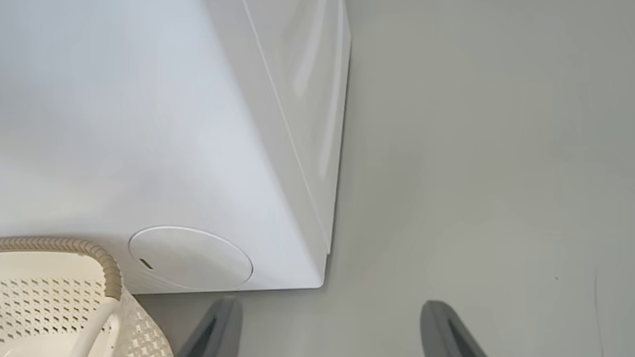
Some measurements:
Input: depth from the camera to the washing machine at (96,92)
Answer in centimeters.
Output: 25.0 centimeters.
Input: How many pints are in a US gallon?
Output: There are 8 US pints in a US gallon.
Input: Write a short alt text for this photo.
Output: A gripper's view of a white appliance's lower corner and part of a woven-look basket on a plain grey floor.
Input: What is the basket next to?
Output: The basket is next to the large white appliance.
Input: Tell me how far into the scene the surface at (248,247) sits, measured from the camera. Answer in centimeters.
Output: 36.5 centimeters.
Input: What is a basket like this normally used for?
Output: It is normally used for holding or carrying things such as laundry.
